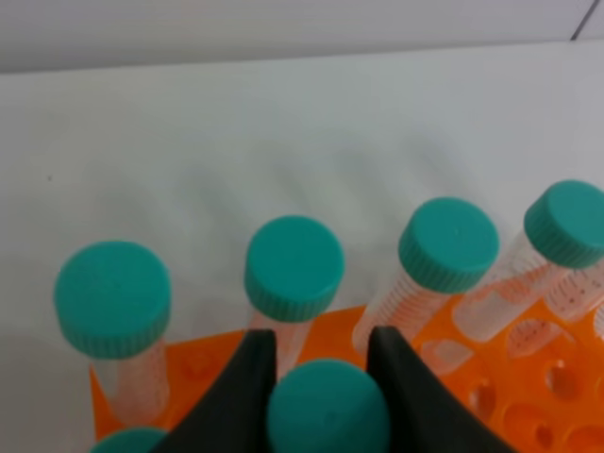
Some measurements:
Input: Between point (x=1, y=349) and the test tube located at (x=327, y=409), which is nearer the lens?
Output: The nearer one is the test tube located at (x=327, y=409).
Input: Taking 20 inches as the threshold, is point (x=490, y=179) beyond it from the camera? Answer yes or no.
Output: No.
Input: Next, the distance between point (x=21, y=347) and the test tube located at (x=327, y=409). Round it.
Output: Around 6 inches, point to point.
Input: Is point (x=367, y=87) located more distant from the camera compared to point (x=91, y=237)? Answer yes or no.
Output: Yes.
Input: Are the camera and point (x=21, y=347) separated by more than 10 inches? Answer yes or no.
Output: No.
